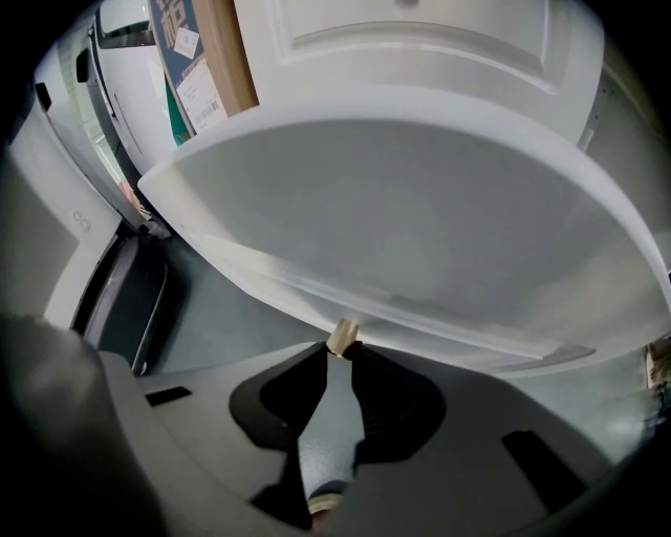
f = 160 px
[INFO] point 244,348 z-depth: 275 mm
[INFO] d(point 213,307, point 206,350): 107 mm
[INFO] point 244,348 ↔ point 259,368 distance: 285 mm
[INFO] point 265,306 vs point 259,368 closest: point 259,368
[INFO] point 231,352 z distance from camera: 271 mm
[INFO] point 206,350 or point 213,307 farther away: point 213,307
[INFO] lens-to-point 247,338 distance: 287 mm
